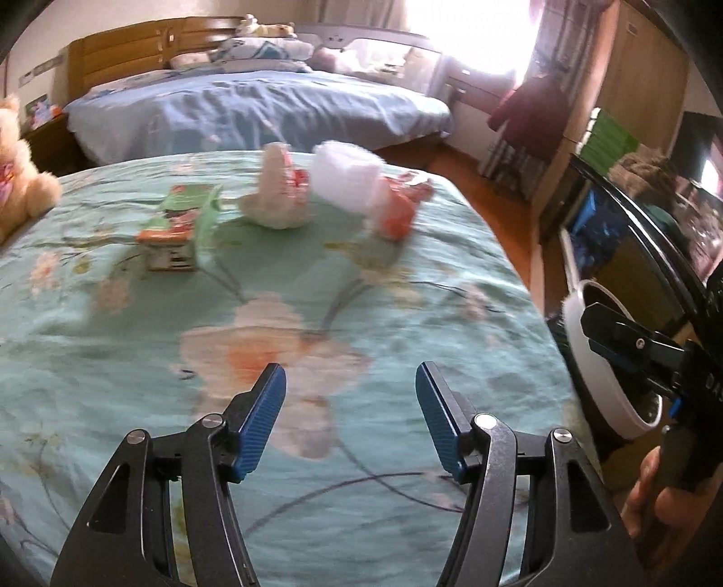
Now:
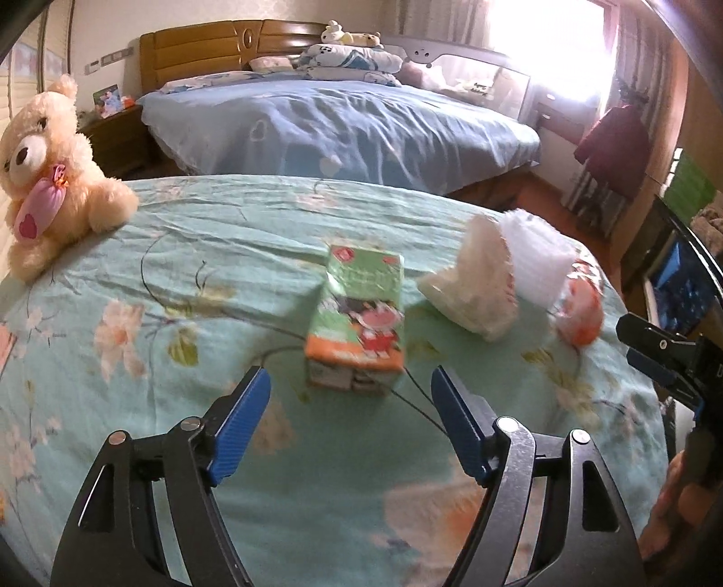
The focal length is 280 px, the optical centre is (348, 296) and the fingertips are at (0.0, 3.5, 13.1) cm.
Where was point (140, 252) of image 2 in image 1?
[63, 221]
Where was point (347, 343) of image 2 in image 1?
[162, 231]
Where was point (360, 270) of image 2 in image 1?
[186, 195]
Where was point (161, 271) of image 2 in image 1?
[75, 228]
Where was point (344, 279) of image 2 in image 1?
[174, 201]
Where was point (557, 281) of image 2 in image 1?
[366, 188]
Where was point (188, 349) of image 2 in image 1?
[84, 265]
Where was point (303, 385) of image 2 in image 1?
[143, 271]
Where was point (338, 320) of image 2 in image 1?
[162, 221]
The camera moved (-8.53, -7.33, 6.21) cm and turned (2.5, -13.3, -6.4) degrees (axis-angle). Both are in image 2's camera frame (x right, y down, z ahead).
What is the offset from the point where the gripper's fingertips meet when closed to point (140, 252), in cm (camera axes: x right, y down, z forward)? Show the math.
Same point in image 1: (63, 221)
Lens distortion: too large to triangulate
Depth by eye ≈ 19.8 cm
Right of the camera ≈ -18.7 cm
Down from the camera ≈ -4.0 cm
Offset = (right, down, depth) - fingertips = (-18.7, -4.0, 19.8) - (0.0, 3.5, 13.1) = (-18.7, -7.5, 6.7) cm
Between the fingers? no
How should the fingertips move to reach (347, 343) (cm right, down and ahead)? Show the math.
Same point in image 1: (162, 231)
Lens distortion: too large to triangulate
Depth by eye ≈ 12.9 cm
Right of the camera = (x - centre x) × depth / focal length = (347 - 348) × 12.9 / 280 = 0.0 cm
Down from the camera = (y - centre y) × depth / focal length = (343 - 296) × 12.9 / 280 = 2.2 cm
Offset = (right, down, depth) - fingertips = (0.0, 2.2, 12.9) - (0.0, 3.5, 13.1) = (0.0, -1.3, -0.2) cm
Between the fingers? maybe
